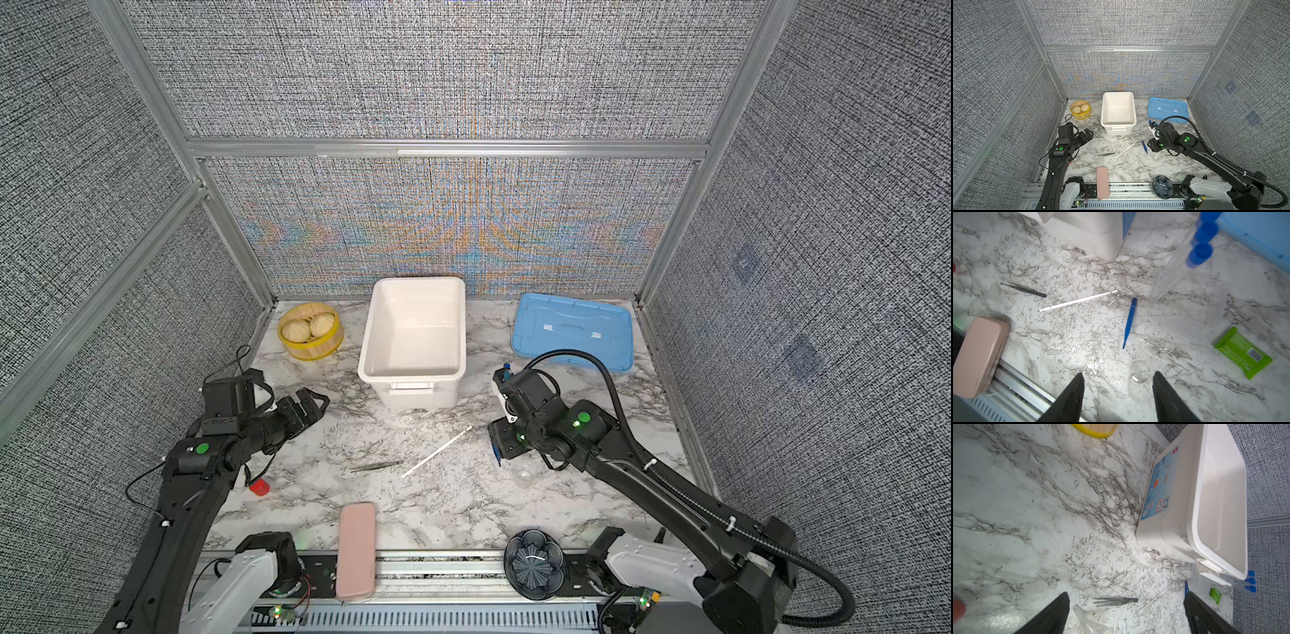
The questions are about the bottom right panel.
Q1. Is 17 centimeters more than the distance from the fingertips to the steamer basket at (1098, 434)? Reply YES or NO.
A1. NO

